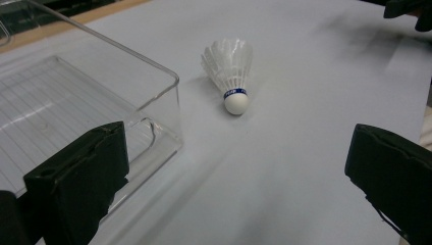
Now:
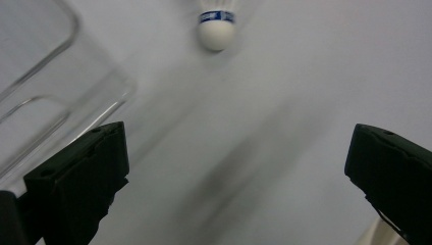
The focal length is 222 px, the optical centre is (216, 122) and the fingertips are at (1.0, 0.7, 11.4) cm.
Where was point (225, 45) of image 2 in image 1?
[244, 111]
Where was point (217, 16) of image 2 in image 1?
[237, 91]
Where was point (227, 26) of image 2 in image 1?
[244, 96]
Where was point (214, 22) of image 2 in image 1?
[236, 95]
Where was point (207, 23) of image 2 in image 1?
[231, 96]
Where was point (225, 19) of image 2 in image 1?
[242, 92]
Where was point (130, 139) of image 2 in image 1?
[180, 181]
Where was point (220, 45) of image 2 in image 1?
[241, 110]
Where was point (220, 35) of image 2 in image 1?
[240, 103]
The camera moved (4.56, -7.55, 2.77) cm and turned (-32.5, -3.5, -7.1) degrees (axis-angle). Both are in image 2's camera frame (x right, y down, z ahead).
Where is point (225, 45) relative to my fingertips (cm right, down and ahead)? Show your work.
Match in image 1: (244, 111)
Lens distortion: small
Without the rotation = (244, 111) rotated by (32.5, 3.5, 7.1) degrees = (277, -30)
Parallax in y = -30 - 45 = -75 px
Pixels from centre = -30 - 122 = -152 px
Depth = (focal length * move down - pixels from centre * move ahead) / parallax = (222 * (-7.55) - (-152) * 2.77) / (-75) = (-1676.1 - (-421.04)) / (-75) = -1255.06 / (-75) = 16.7 cm
Right of the camera = (x - centre x) * depth / focal length = (225 - 216) * 16.7 / 222 = 0.7 cm
Down from the camera = (y - centre y) * depth / focal length = (45 - 122) * 16.7 / 222 = -5.8 cm
Offset = (right, down, depth) - fingertips = (0.7, -5.8, 16.7) - (1.0, 0.7, 11.4) = (-0.3, -6.5, 5.3) cm
Between the fingers? no
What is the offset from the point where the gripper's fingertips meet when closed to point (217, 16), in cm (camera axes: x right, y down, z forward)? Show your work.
Match in image 1: (237, 91)
Lens distortion: small
Without the rotation = (237, 91) rotated by (32.5, 3.5, 7.1) degrees = (274, -63)
Parallax in y = -63 - 16 = -79 px
Pixels from centre = -63 - 122 = -185 px
Depth = (focal length * move down - pixels from centre * move ahead) / parallax = (222 * (-7.55) - (-185) * 2.77) / (-79) = (-1676.1 - (-512.45)) / (-79) = -1163.65 / (-79) = 14.7 cm
Right of the camera = (x - centre x) * depth / focal length = (217 - 216) * 14.7 / 222 = 0.1 cm
Down from the camera = (y - centre y) * depth / focal length = (16 - 122) * 14.7 / 222 = -7.0 cm
Offset = (right, down, depth) - fingertips = (0.1, -7.0, 14.7) - (1.0, 0.7, 11.4) = (-0.9, -7.7, 3.3) cm
Between the fingers? no
